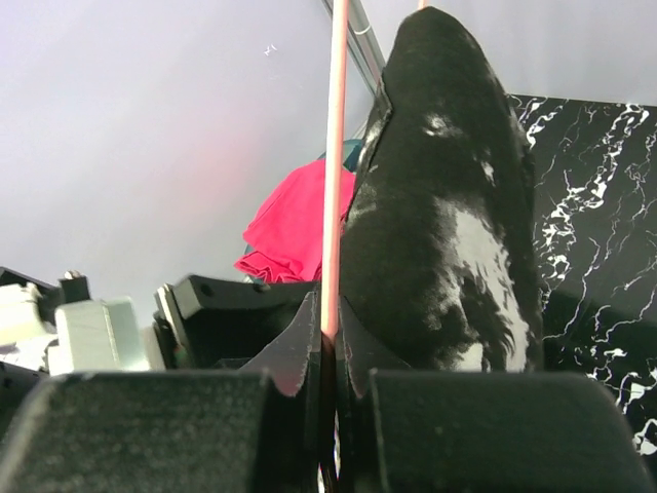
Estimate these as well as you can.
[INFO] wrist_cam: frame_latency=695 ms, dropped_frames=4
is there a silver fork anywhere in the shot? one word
No
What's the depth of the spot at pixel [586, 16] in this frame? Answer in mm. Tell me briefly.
Close to 599 mm.
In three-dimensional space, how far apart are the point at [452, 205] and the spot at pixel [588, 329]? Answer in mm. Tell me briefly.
About 459 mm apart.
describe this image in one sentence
A close-up wrist-camera view shows dark gripper fingers at a thin pink rod, with a black fabric item with whitish patches behind it, near a pale wall and a black marbled surface.
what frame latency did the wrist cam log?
The logged frame latency is 695 ms.
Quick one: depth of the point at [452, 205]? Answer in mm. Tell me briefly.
Close to 200 mm.
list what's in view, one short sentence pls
There's a thin pink rod, dark gripper fingers, black fabric with whitish patches, a bright pink cloth, a pale wall and a black-and-white marbled surface.
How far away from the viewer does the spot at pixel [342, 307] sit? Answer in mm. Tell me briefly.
Its depth is about 123 mm.
